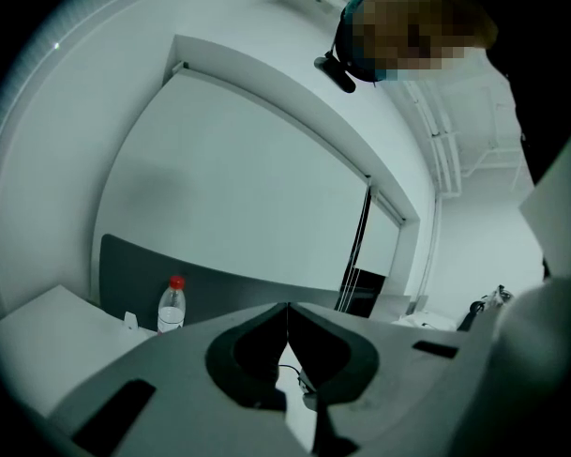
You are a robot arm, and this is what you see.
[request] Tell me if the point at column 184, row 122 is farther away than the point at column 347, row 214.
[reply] Nope.
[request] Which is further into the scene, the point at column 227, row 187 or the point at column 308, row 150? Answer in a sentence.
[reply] Of the point at column 227, row 187 and the point at column 308, row 150, the one farther from the camera is the point at column 308, row 150.
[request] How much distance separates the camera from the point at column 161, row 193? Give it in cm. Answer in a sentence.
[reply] The point at column 161, row 193 appears at a camera distance of 38.3 cm.
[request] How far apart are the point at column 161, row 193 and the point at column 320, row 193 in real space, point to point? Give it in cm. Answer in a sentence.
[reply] The segment joining the point at column 161, row 193 and the point at column 320, row 193 has a length of 66.7 cm.
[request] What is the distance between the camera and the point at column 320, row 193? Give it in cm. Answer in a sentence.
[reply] The distance between the lens and the point at column 320, row 193 is 68.3 cm.
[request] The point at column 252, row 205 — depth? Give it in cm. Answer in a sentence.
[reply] Measured from the camera, the point at column 252, row 205 is 53.6 cm away.
